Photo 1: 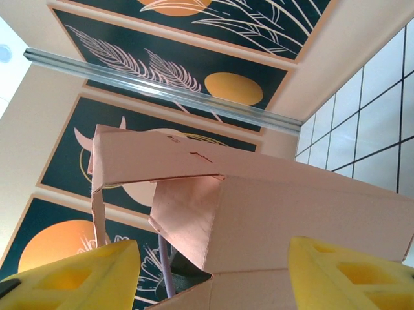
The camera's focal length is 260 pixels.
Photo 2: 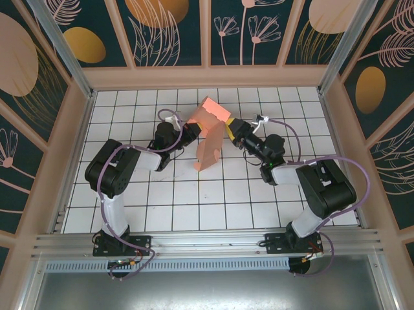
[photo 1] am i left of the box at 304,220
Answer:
yes
